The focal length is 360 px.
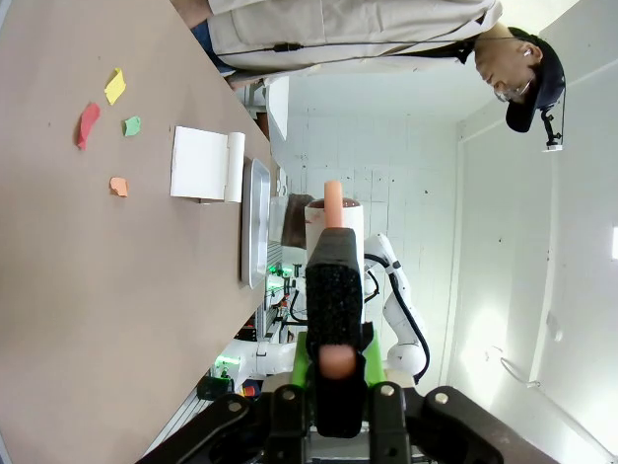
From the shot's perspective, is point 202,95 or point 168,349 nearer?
point 168,349

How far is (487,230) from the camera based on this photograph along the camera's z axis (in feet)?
9.911

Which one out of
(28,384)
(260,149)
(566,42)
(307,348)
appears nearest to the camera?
(307,348)

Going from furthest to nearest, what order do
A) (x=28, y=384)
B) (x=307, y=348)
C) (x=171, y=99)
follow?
(x=171, y=99)
(x=28, y=384)
(x=307, y=348)

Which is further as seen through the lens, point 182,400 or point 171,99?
point 182,400

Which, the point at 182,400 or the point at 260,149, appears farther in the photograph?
the point at 260,149

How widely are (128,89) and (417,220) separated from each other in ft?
12.169

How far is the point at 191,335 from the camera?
1.907 ft

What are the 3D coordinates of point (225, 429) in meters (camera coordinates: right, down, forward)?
(-0.022, 0.051, 0.082)

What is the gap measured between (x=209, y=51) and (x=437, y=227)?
3.456m

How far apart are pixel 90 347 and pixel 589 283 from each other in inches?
90.53

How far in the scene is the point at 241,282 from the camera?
3.133 ft

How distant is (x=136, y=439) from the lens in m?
0.358

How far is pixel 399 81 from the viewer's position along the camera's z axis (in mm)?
3099

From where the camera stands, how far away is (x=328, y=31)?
66.8 centimetres

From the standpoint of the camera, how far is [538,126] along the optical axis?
7.228 ft

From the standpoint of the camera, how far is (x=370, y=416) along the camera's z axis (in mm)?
87

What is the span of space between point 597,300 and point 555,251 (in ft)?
1.735

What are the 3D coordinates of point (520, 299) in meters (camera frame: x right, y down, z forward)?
(1.618, 0.512, 2.376)

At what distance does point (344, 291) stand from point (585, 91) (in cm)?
245.6

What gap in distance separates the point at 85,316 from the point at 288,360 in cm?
94.3

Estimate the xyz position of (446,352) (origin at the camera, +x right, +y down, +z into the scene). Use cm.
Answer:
(155.4, 136.6, 370.7)

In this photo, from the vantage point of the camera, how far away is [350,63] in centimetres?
76.4
